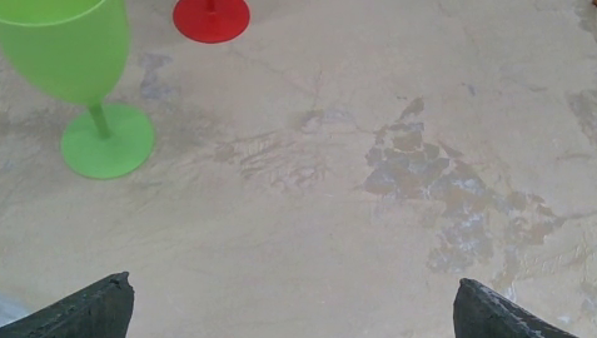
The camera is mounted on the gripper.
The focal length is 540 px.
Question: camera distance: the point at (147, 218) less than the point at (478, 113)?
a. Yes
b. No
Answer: a

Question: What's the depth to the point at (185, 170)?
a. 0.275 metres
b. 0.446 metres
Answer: b

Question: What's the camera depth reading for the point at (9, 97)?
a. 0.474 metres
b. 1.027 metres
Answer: a

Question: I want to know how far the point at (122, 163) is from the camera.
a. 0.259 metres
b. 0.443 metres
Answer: b

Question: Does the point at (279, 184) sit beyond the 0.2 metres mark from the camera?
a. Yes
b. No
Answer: a

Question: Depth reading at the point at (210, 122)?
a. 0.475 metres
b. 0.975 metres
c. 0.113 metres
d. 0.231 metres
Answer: a

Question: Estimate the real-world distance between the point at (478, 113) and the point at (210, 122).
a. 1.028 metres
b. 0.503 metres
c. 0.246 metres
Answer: c

